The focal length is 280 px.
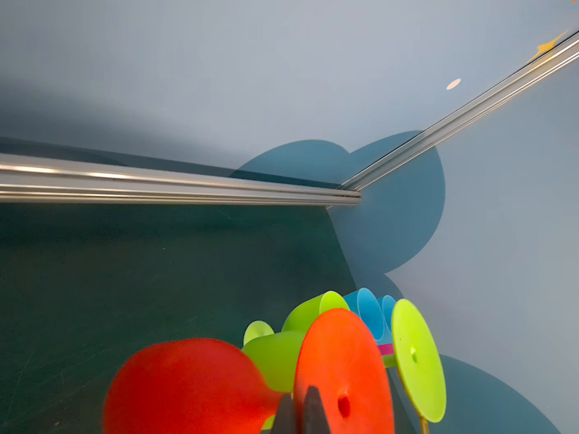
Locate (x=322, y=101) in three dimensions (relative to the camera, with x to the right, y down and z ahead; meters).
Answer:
(0.048, -0.151, 0.412)

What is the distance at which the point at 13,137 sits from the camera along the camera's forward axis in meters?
0.272

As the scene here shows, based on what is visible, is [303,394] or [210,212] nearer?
[303,394]

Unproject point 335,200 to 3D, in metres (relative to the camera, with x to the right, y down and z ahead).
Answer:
(0.122, -0.034, 0.732)

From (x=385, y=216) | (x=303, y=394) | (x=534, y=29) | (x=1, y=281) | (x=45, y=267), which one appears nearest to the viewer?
(x=303, y=394)

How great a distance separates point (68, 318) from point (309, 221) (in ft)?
1.770

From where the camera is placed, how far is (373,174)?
78.1 cm

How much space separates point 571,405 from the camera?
0.544 metres

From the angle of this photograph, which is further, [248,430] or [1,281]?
[1,281]

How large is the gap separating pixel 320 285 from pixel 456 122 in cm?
47.4

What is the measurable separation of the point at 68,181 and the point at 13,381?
0.178 metres

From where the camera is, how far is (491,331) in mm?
631

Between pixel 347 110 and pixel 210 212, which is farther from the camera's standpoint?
pixel 210 212

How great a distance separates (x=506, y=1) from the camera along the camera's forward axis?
1.204 feet

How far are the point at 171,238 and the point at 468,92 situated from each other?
627 millimetres

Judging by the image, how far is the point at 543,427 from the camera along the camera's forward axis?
22.53 inches

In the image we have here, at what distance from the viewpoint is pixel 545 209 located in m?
0.572

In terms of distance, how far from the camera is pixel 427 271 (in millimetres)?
716

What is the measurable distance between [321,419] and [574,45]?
0.772 m

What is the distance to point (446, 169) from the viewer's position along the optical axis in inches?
26.92

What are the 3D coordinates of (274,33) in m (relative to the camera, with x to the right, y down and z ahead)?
(-0.014, -0.160, 0.281)

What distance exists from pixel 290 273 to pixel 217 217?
0.648ft

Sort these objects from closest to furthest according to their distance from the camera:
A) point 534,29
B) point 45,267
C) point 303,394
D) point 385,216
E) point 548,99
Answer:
point 303,394, point 45,267, point 534,29, point 548,99, point 385,216
